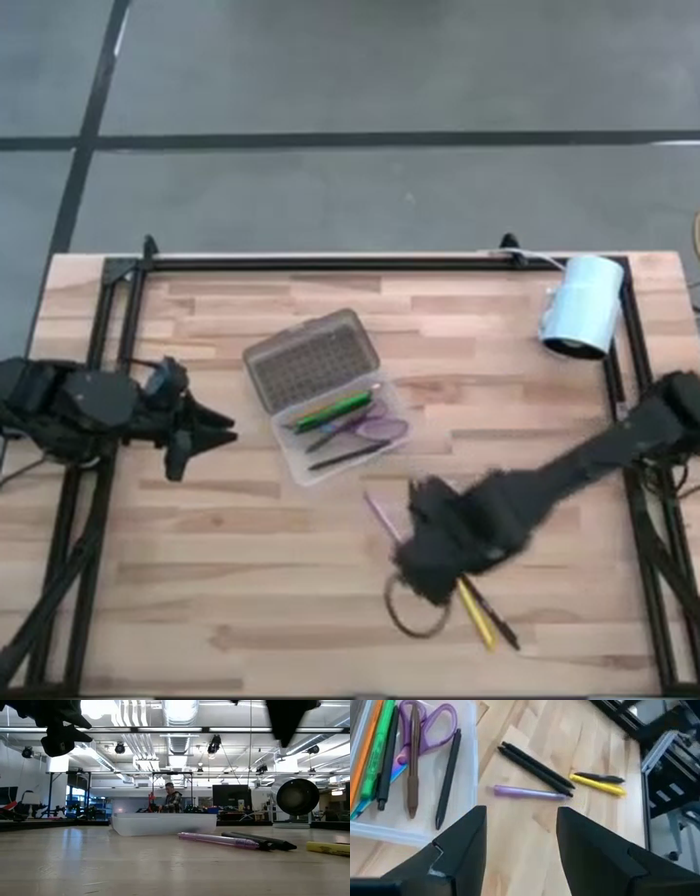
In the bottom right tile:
Query: What is the forward (approach-axis) distance from the jaw tips to the purple pen near x=530, y=791? In meters, please.
Result: 0.289 m
Query: How far must I translate sideways so my jaws align with the yellow pen near x=604, y=787? In meters, please.
Result: right: 0.182 m
Query: Quick check: fingertips to the yellow pen near x=604, y=787, along the approach axis, how far? In meters, please.
Result: 0.378 m
Query: How much do the fingers need to go left or right to get in line with the purple-handled scissors near x=427, y=721? In meters, please.
Result: left: 0.099 m
Query: Left or right of the gripper: the purple pen near x=530, y=791?
Result: right
